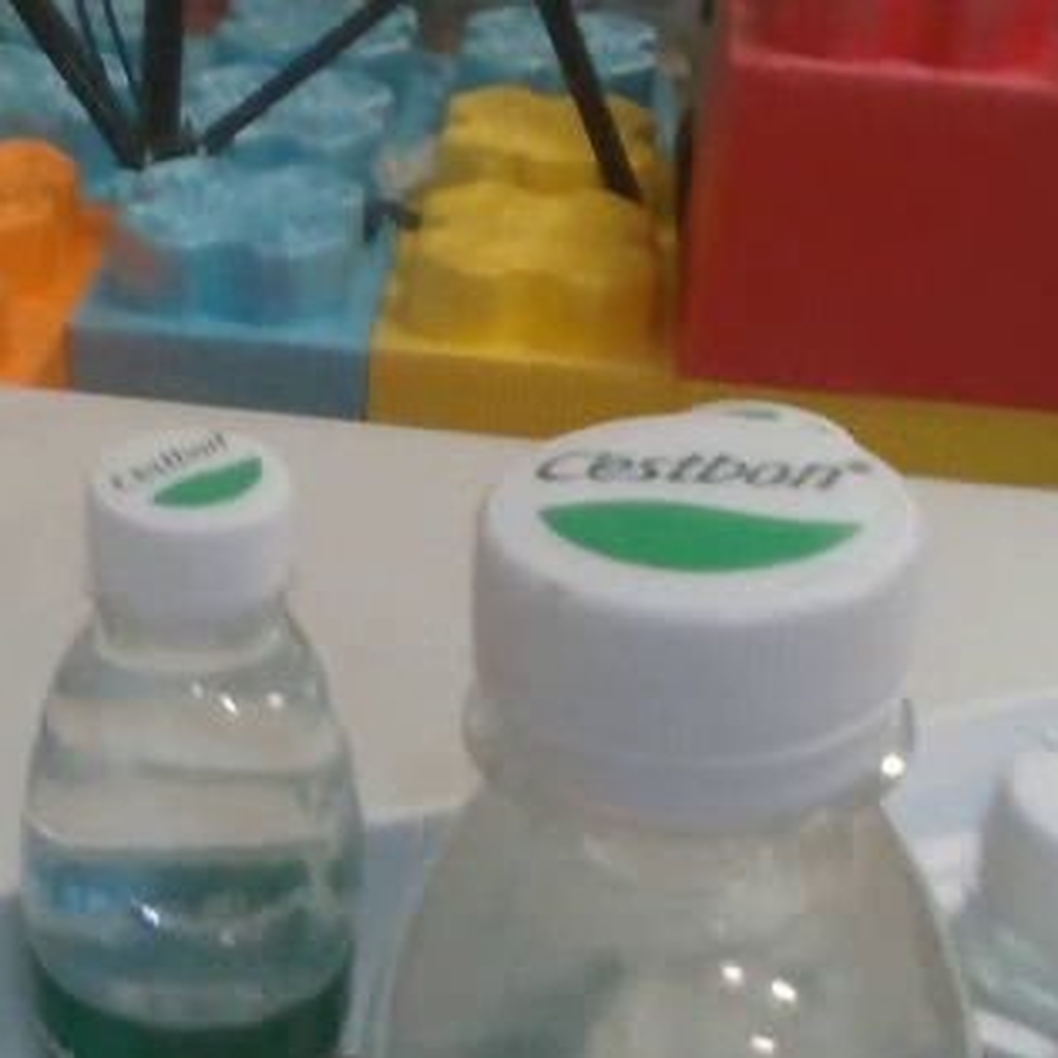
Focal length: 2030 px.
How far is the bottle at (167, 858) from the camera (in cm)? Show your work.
Real size ~ 5.7 cm
Edge pixels: (25, 858), (357, 858)
Size in the image = 357 - 25 = 332 px
Distance from the camera = focal length * real size / size in the image = 2030 * 5.7 / 332 = 34.9 cm
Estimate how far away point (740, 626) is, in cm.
13.7
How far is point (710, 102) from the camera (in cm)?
99.5
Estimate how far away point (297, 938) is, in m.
0.35
